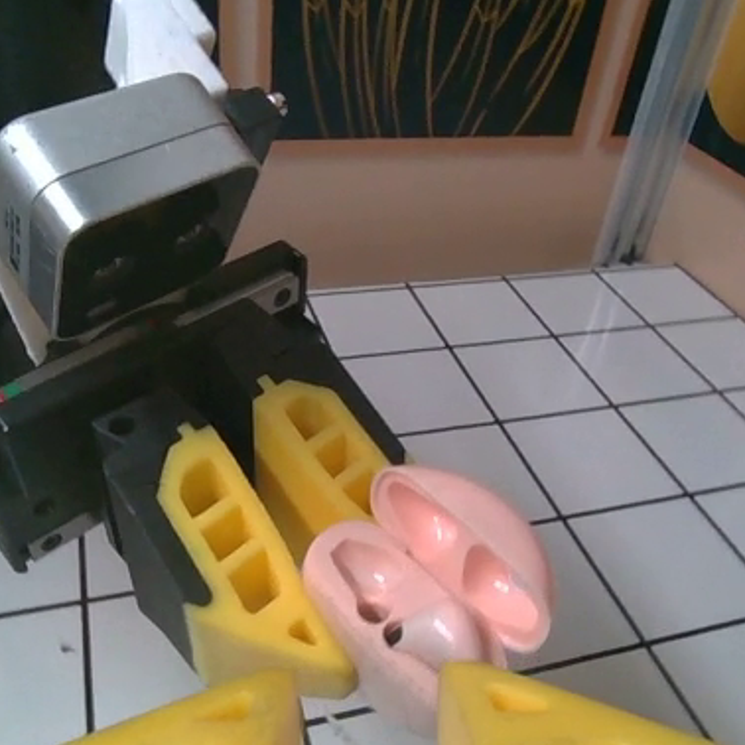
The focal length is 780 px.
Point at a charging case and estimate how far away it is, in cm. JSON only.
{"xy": [450, 556], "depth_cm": 16.0}
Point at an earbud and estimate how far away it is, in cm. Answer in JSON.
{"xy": [440, 635], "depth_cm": 14.7}
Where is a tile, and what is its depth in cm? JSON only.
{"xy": [669, 566], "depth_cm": 48.6}
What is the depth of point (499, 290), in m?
0.738
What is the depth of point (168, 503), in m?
0.164
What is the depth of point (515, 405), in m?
0.602
